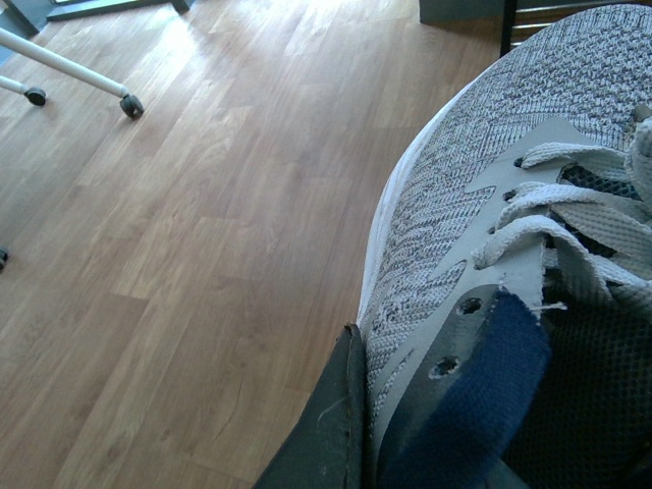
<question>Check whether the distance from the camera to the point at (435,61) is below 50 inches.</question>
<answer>Yep</answer>
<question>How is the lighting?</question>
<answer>Light reflects brightly off the floor near the top, while the lower right is darker.</answer>
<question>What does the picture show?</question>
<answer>It shows a close-up of a grey lace-up sneaker above a wood-look floor.</answer>
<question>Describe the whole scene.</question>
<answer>A grey knit sneaker with pale laces fills the right side of the view, close to the camera, with dark and blue material near its opening. Behind it is a wood-look floor. White legs with dark casters stand at the upper left.</answer>
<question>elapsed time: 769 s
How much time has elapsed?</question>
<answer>769 seconds have elapsed.</answer>
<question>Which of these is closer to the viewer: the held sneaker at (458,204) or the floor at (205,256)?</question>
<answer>The held sneaker</answer>
